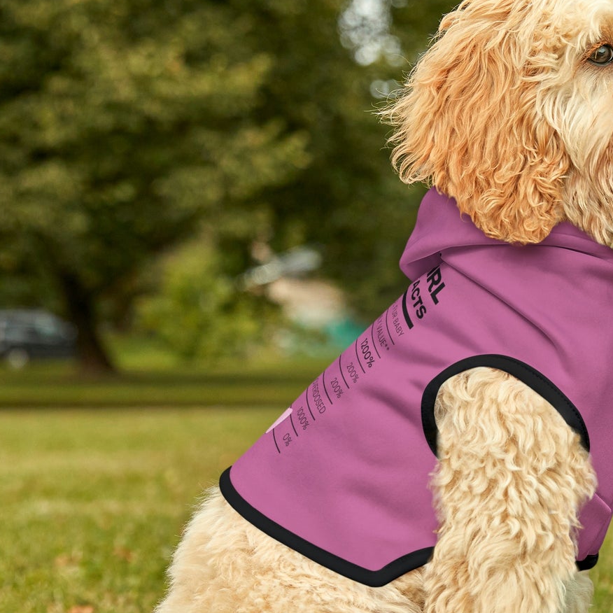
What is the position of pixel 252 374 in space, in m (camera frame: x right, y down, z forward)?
(-1.73, 2.19, 34.61)

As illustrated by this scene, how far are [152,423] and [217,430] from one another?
62.1 inches

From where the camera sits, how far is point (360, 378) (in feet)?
9.51

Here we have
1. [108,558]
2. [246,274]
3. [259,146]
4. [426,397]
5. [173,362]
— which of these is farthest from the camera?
[173,362]

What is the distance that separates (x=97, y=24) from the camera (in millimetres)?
16870

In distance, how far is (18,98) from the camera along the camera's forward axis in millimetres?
17139

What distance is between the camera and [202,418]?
1607cm

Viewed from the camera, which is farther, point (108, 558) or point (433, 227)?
point (108, 558)

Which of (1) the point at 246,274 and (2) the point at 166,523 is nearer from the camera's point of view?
(2) the point at 166,523

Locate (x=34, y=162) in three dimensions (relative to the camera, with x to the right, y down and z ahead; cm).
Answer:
(-427, -225, 1725)

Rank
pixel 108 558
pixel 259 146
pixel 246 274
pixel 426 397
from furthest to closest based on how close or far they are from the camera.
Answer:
pixel 246 274 > pixel 259 146 > pixel 108 558 > pixel 426 397

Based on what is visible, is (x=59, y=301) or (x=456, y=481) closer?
(x=456, y=481)

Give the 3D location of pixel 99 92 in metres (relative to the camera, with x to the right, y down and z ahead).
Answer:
(-3.02, -3.11, 16.02)

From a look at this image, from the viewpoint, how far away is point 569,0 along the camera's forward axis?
9.56 ft

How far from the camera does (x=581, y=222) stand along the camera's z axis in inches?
116

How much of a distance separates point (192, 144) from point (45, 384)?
13.6m

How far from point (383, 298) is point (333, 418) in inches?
1774

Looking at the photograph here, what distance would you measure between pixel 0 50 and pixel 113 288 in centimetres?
2399

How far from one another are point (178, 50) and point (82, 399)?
8.96 metres

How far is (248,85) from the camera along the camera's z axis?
1670 centimetres

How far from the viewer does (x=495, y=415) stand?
2705 millimetres

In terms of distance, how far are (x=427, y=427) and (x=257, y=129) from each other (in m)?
15.9

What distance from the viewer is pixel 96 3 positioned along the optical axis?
16.7 meters
